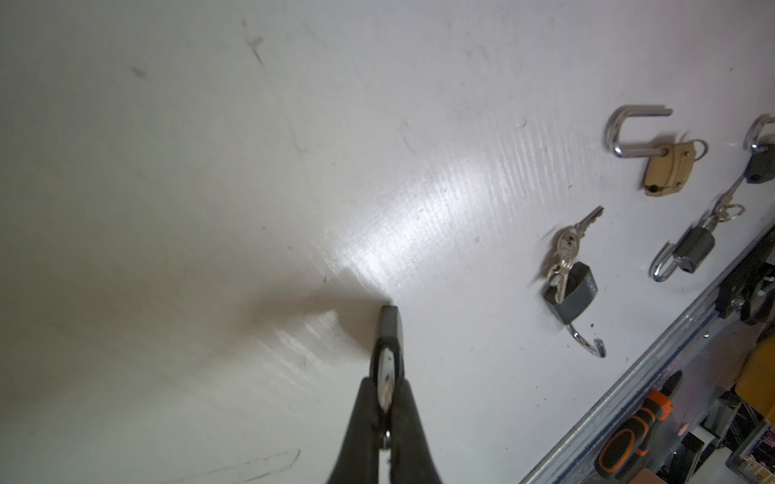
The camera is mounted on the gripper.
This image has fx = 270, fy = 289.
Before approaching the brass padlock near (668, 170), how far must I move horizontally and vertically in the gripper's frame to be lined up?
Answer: The sideways and vertical offset from the gripper's axis to the brass padlock near (668, 170) is 17.5 cm right and 5.0 cm up.
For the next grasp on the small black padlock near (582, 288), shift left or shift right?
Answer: To reach the small black padlock near (582, 288), the hand has to go right.
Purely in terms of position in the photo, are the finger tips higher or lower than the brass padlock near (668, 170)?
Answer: In the photo, the finger tips appear lower than the brass padlock near (668, 170).
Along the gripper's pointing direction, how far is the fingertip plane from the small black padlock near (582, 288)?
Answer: The fingertips would come level with the small black padlock near (582, 288) after a forward move of 7.5 cm.
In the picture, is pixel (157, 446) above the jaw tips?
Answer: No.
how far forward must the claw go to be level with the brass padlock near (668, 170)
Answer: The axial distance from the jaws to the brass padlock near (668, 170) is 10.3 cm.
